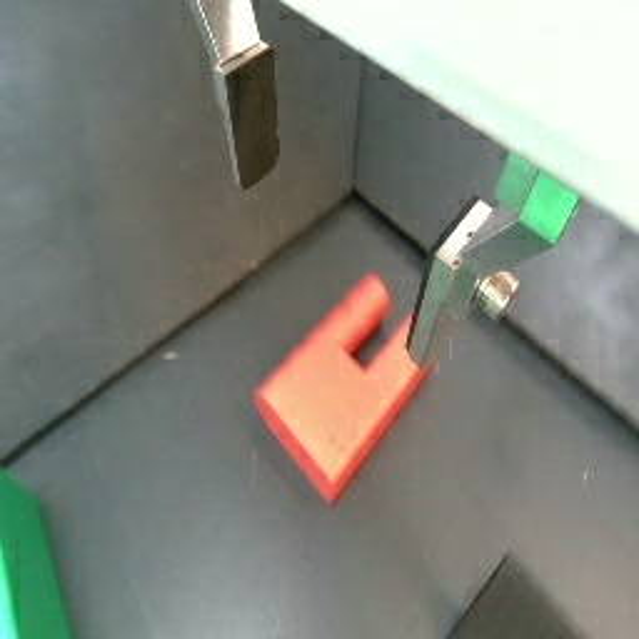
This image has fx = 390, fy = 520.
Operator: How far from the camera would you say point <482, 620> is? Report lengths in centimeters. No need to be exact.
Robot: 17
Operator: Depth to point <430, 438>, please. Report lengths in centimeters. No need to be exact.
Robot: 23
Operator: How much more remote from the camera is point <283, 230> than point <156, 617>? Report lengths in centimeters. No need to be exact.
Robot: 11
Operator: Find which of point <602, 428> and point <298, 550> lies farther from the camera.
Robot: point <602, 428>
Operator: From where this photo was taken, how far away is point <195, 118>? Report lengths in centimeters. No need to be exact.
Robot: 26
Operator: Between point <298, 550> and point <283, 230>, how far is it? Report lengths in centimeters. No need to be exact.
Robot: 17
